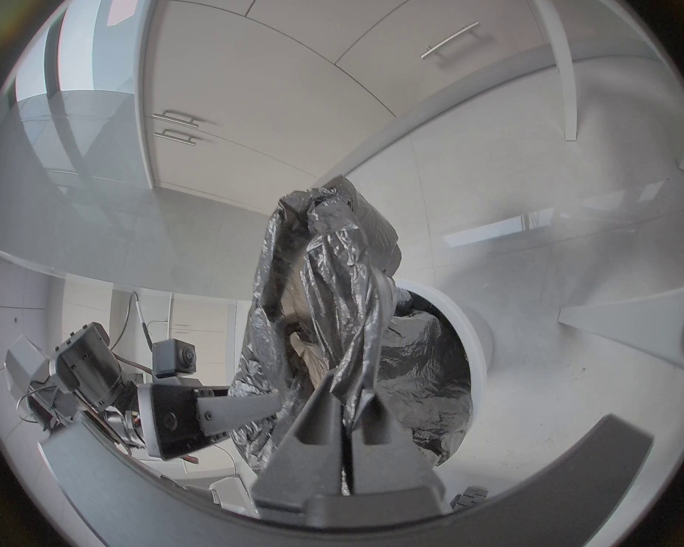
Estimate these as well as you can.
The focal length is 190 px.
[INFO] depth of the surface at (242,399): 10.8 centimeters
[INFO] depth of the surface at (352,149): 56.0 centimeters
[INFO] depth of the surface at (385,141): 57.9 centimeters
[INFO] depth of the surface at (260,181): 70.4 centimeters
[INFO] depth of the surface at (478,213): 35.8 centimeters
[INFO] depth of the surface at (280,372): 12.6 centimeters
